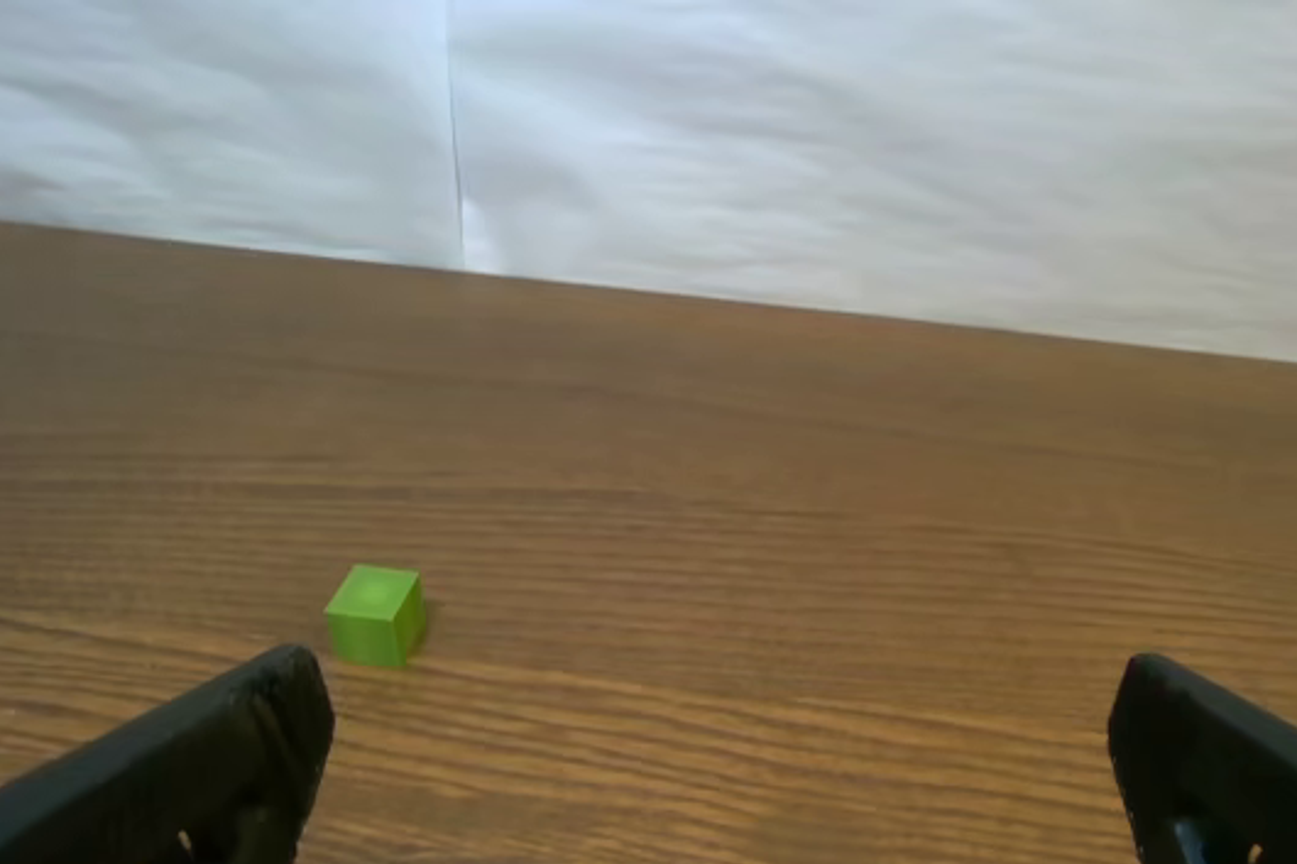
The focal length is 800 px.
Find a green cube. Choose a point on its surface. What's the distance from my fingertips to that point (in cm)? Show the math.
Where the fingertips would meet: at (723, 686), depth: about 9.8 cm
Green cube: at (378, 610), depth: about 29.4 cm
Ahead = object depth - fingertip depth = 29.4 - 9.8 = 19.6 cm
Right of the fingertips: about -12.7 cm
Down from the fingertips: about 3.1 cm
Distance = sqrt(ahead^2 + right^2 + down^2) = sqrt(19.6^2 + (-12.7)^2 + 3.1^2) = 23.6 cm
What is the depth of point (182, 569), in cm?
33.7
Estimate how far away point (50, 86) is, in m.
0.578
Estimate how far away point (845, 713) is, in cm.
30.5
